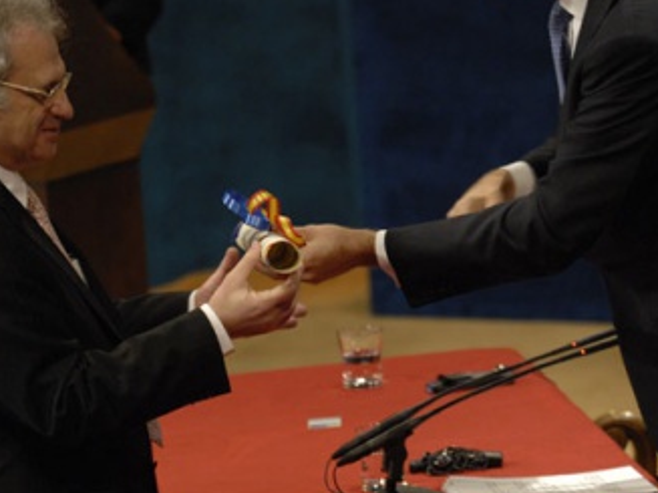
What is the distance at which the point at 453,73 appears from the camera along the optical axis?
51.1ft

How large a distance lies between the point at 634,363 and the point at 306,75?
473 inches

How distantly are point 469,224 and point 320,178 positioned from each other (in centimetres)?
1198

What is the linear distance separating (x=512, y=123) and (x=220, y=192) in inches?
122

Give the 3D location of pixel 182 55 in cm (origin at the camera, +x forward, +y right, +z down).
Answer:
(1827, -66, -86)

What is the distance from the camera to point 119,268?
10.7m

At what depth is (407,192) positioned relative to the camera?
15.8 m

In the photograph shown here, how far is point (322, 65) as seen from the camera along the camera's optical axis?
18.3 meters

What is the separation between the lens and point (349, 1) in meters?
16.5

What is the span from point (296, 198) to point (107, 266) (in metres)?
7.91

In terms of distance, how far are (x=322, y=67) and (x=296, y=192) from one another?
608 millimetres

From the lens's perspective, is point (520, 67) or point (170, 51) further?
point (170, 51)

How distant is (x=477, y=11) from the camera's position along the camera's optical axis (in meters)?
15.4

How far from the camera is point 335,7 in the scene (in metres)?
18.2

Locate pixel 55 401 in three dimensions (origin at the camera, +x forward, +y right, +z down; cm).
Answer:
(571, -38, 22)

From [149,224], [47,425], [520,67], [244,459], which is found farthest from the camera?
[149,224]

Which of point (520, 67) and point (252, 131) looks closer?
point (520, 67)

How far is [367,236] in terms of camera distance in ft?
21.7

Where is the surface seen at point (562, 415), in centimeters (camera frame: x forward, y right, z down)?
(751, 43, 31)

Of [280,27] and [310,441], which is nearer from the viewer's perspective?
[310,441]

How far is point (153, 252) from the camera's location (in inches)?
715

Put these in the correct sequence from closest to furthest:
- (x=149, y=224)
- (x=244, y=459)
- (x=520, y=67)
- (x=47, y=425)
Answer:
(x=47, y=425) → (x=244, y=459) → (x=520, y=67) → (x=149, y=224)

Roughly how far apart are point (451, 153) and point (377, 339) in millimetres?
7358
